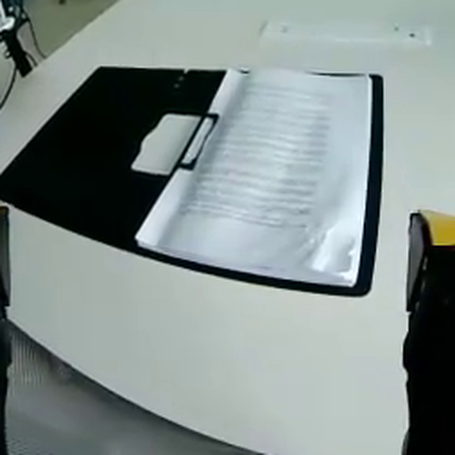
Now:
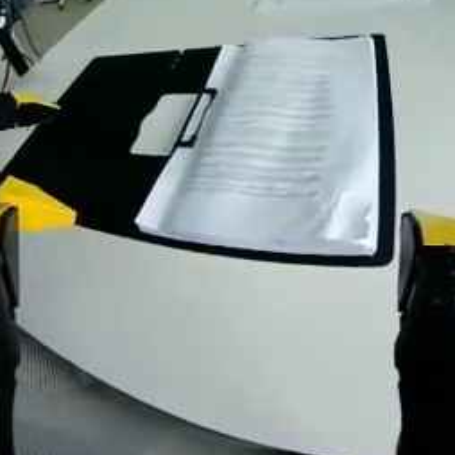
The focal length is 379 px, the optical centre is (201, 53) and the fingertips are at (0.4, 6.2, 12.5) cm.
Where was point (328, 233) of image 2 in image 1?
[314, 264]
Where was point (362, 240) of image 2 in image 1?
[344, 273]
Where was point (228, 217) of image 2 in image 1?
[223, 241]
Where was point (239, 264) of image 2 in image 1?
[231, 284]
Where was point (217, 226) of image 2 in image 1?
[213, 248]
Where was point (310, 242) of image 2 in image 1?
[298, 270]
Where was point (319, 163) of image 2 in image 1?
[311, 197]
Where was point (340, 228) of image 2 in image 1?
[325, 260]
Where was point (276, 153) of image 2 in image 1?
[272, 184]
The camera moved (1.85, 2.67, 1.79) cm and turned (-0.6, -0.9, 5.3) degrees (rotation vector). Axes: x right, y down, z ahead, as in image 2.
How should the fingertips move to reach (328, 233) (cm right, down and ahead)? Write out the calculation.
In image 1: (314, 264)
Lens distortion: too large to triangulate
Estimated depth ≈ 25.6 cm
Right of the camera ≈ 9.7 cm
Down from the camera ≈ 13.9 cm
From the fingertips = (right, down, depth) - fingertips = (9.7, 13.9, 25.6) - (0.4, 6.2, 12.5) = (9.3, 7.7, 13.1) cm
Between the fingers? no
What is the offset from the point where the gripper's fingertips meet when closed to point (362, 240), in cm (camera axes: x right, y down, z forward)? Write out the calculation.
In image 1: (344, 273)
Lens distortion: too large to triangulate
Estimated depth ≈ 23.9 cm
Right of the camera ≈ 12.0 cm
Down from the camera ≈ 14.0 cm
From the fingertips = (right, down, depth) - fingertips = (12.0, 14.0, 23.9) - (0.4, 6.2, 12.5) = (11.6, 7.8, 11.4) cm
Between the fingers? no
